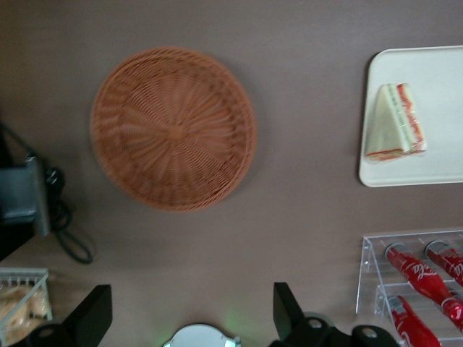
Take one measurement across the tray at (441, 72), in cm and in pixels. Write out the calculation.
True span ≈ 26.6 cm
Opposite edges: (410, 48), (410, 184)
Span in the image = 184 - 48 = 136 px
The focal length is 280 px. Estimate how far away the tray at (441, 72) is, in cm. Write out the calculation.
Distance from the camera = focal length × true span / span in the image = 280 × 26.6 / 136 = 54.8 cm
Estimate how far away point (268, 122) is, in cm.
54.4
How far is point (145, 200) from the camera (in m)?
0.540
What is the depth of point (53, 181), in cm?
54.9
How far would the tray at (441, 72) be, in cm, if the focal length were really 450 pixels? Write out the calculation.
Distance from the camera = focal length × true span / span in the image = 450 × 26.6 / 136 = 88.0 cm
